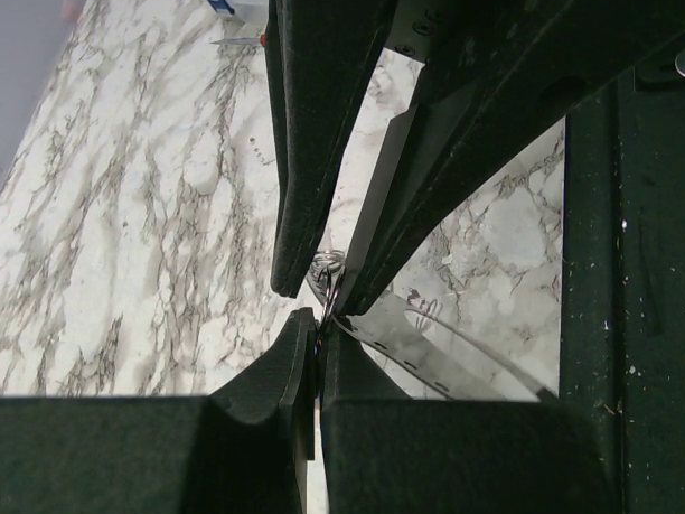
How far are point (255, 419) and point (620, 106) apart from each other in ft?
1.089

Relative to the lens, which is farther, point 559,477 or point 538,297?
point 538,297

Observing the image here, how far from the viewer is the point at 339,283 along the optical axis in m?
0.131

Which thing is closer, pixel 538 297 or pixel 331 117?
pixel 331 117

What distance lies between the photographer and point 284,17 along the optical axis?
0.071 meters

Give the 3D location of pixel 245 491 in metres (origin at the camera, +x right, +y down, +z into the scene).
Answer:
(-0.012, 0.030, 0.055)

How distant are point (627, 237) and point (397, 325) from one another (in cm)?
15.1

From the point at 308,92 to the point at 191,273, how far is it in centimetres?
34.5

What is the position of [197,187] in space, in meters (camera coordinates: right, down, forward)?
(-0.143, -0.068, 0.435)

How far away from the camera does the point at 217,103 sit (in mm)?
471

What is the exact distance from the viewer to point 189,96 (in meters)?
0.496

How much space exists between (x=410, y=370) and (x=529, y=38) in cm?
23.8

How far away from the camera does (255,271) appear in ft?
1.204

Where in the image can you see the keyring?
(326, 271)

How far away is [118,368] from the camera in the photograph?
39.1 cm

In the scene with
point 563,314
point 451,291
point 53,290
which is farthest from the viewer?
point 53,290

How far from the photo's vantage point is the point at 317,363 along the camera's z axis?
0.408ft

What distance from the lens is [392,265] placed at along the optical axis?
0.358 ft
